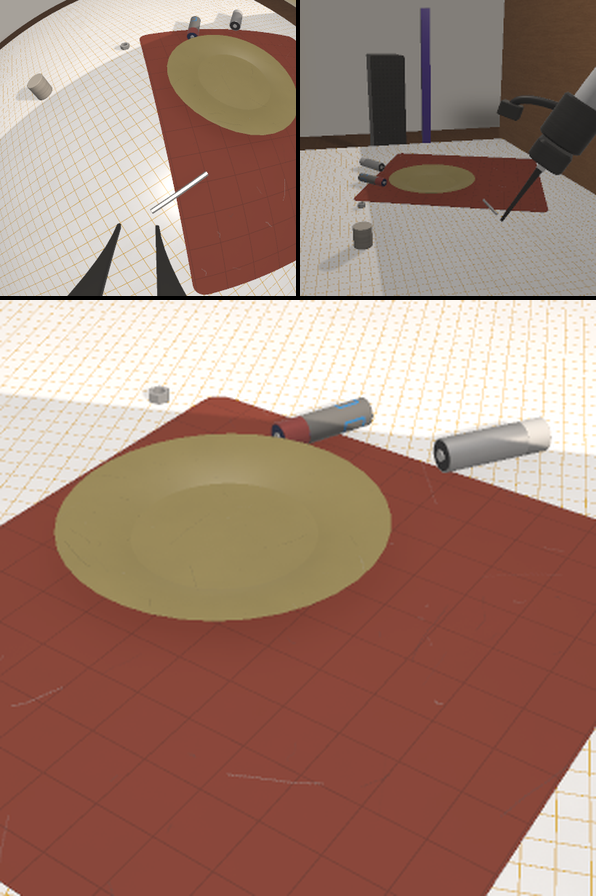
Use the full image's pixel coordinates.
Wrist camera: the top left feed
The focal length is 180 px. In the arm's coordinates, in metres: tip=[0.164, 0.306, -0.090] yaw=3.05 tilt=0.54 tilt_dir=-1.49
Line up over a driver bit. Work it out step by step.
Driver bit: at (179, 193)
Where the gripper would land: (138, 226)
Offset right in the picture ≈ 0.037 m
Offset up in the picture ≈ 0.031 m
Picture right, in the arm's axes = (cos(yaw), sin(yaw)) = (cos(3.05), sin(3.05)) = (-0.996, 0.091)
Picture up, in the arm's axes = (-sin(yaw), cos(yaw)) = (-0.091, -0.996)
Move = offset right × picture right + offset up × picture up = 0.037 × (-0.996, 0.091) + 0.031 × (-0.091, -0.996) = (-0.040, -0.028) m
Target = tip + move = (0.164, 0.306) + (-0.040, -0.028) = (0.124, 0.278) m
Length of the move = √((-0.040)² + (-0.028)²) = 0.049 m
Lined up before moving (within 0.02 m)? 0.049 ≥ 0.02, so no
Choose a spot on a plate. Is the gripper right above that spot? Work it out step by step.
Plate: at (233, 84)
Where the gripper would land: (138, 226)
Offset right in the picture ≈ 0.112 m
Offset up in the picture ≈ 0.163 m
Picture right, in the arm's axes = (cos(yaw), sin(yaw)) = (cos(3.05), sin(3.05)) = (-0.996, 0.091)
Picture up, in the arm's axes = (-sin(yaw), cos(yaw)) = (-0.091, -0.996)
Move = offset right × picture right + offset up × picture up = 0.112 × (-0.996, 0.091) + 0.163 × (-0.091, -0.996) = (-0.126, -0.152) m
Target = tip + move = (0.164, 0.306) + (-0.126, -0.152) = (0.038, 0.154) m
Length of the move = √((-0.126)² + (-0.152)²) = 0.197 m
Lined up (within 0.02 m)? 0.197 ≥ 0.02, so no
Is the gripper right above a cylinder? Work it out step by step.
Cylinder: at (39, 86)
Where the gripper would land: (138, 226)
Offset right in the picture ≈ -0.146 m
Offset up in the picture ≈ 0.165 m
Picture right, in the arm's axes = (cos(yaw), sin(yaw)) = (cos(3.05), sin(3.05)) = (-0.996, 0.091)
Picture up, in the arm's axes = (-sin(yaw), cos(yaw)) = (-0.091, -0.996)
Move = offset right × picture right + offset up × picture up = -0.146 × (-0.996, 0.091) + 0.165 × (-0.091, -0.996) = (0.130, -0.178) m
Target = tip + move = (0.164, 0.306) + (0.130, -0.178) = (0.294, 0.128) m
Length of the move = √(0.130² + (-0.178)²) = 0.220 m
Lined up (within 0.02 m)? 0.220 ≥ 0.02, so no
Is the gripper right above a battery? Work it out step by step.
Battery: at (193, 27)
Where the gripper would land: (138, 226)
Offset right in the picture ≈ 0.072 m
Offset up in the picture ≈ 0.277 m
Picture right, in the arm's axes = (cos(yaw), sin(yaw)) = (cos(3.05), sin(3.05)) = (-0.996, 0.091)
Picture up, in the arm's axes = (-sin(yaw), cos(yaw)) = (-0.091, -0.996)
Move = offset right × picture right + offset up × picture up = 0.072 × (-0.996, 0.091) + 0.277 × (-0.091, -0.996) = (-0.097, -0.269) m
Target = tip + move = (0.164, 0.306) + (-0.097, -0.269) = (0.067, 0.037) m
Length of the move = √((-0.097)² + (-0.269)²) = 0.286 m
Lined up (within 0.02 m)? 0.286 ≥ 0.02, so no
